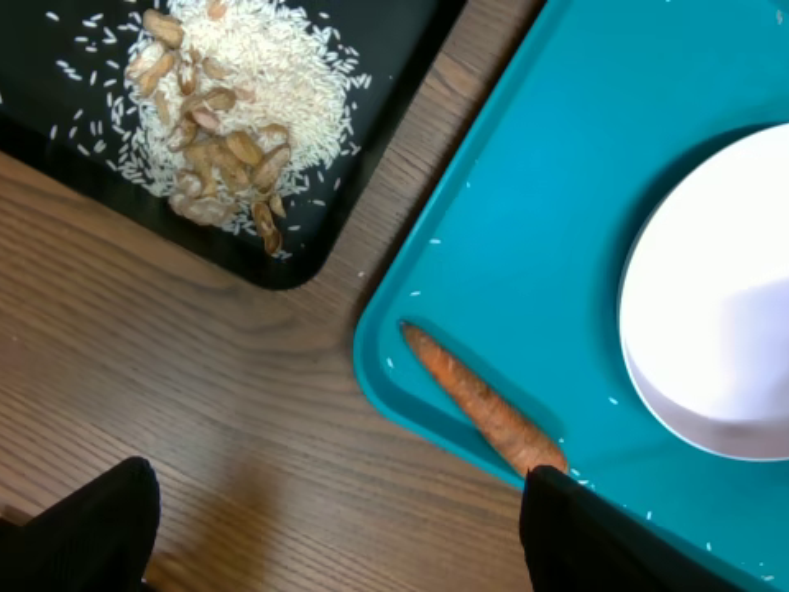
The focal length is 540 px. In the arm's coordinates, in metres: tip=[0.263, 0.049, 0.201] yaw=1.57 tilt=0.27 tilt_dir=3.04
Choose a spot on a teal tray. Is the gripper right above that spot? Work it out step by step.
Teal tray: pixel (645, 81)
Where the gripper would land: (330, 286)
Error right in the image ~ 0.163 m
Error up in the image ~ 0.111 m
Image right, in the arm's axes = (cos(yaw), sin(yaw)) = (cos(1.57), sin(1.57)) = (0.001, 1.000)
Image up, in the arm's axes = (-sin(yaw), cos(yaw)) = (-1.000, 0.001)
Move = error right * image right + error up * image up = 0.163 * (0.001, 1.000) + 0.111 * (-1.000, 0.001) = (-0.111, 0.163) m
Target = tip + move = (0.263, 0.049) + (-0.111, 0.163) = (0.152, 0.212) m
Length of the move = sqrt((-0.111)**2 + 0.163**2) = 0.197 m
Lined up (within 0.02 m)? 0.197 >= 0.02, so no
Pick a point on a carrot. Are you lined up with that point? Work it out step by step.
Carrot: pixel (521, 443)
Where the gripper would land: (330, 286)
Error right in the image ~ 0.106 m
Error up in the image ~ -0.082 m
Image right, in the arm's axes = (cos(yaw), sin(yaw)) = (cos(1.57), sin(1.57)) = (0.001, 1.000)
Image up, in the arm's axes = (-sin(yaw), cos(yaw)) = (-1.000, 0.001)
Move = error right * image right + error up * image up = 0.106 * (0.001, 1.000) + (-0.082) * (-1.000, 0.001) = (0.082, 0.106) m
Target = tip + move = (0.263, 0.049) + (0.082, 0.106) = (0.345, 0.155) m
Length of the move = sqrt(0.082**2 + 0.106**2) = 0.134 m
Lined up (within 0.02 m)? 0.134 >= 0.02, so no
